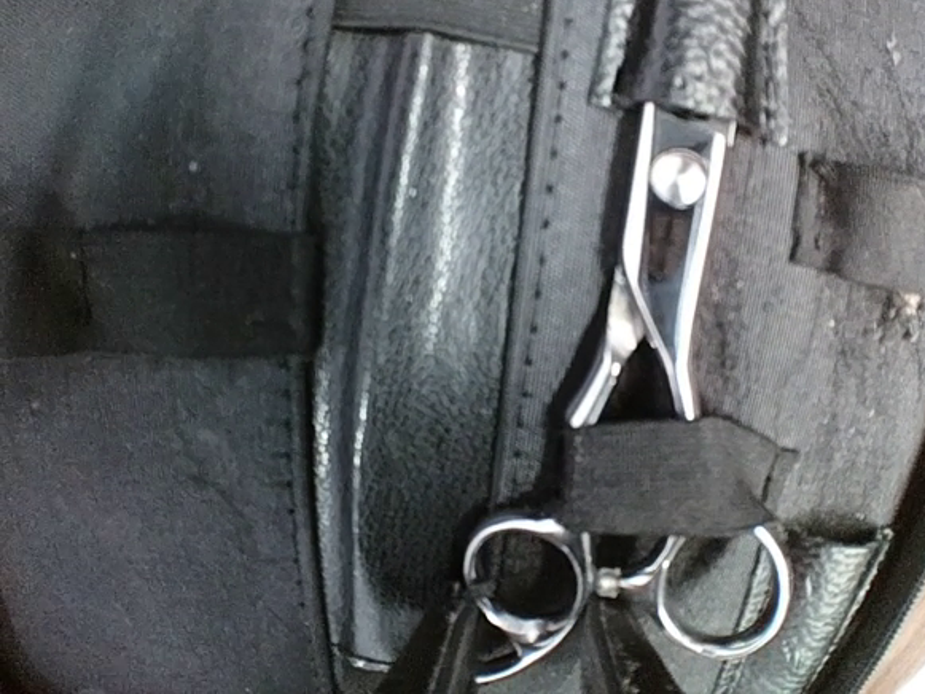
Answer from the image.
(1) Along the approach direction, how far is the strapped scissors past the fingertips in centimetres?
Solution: About 1.3 cm along the axis.
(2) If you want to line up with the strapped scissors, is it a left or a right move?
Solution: That's right.
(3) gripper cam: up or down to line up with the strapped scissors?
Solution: Up from the camera's view.
